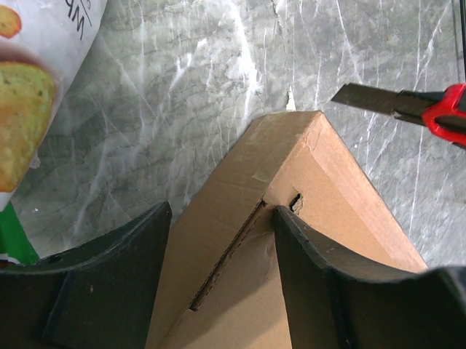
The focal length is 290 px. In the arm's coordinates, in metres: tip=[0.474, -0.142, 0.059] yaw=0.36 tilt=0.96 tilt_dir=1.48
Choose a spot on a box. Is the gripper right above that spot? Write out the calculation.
Box: pixel (219, 299)
Spot straight below the gripper: (210, 206)
Offset right in the picture ≈ -0.007 m (measured parallel to the ground, though from here the point appears right of the landing spot)
Offset up in the picture ≈ -0.041 m
Picture right, in the arm's axes = (cos(yaw), sin(yaw)) = (cos(0.36), sin(0.36)) = (0.936, 0.352)
Picture up, in the arm's axes = (-sin(yaw), cos(yaw)) = (-0.352, 0.936)
Move = offset right × picture right + offset up × picture up = -0.007 × (0.936, 0.352) + (-0.041) × (-0.352, 0.936) = (0.008, -0.041) m
Goal = tip + move = (0.474, -0.142) + (0.008, -0.041) = (0.482, -0.183) m
Distance to move = √(0.008² + (-0.041)²) = 0.042 m
Lined up (within 0.02 m)? 0.042 ≥ 0.02, so no
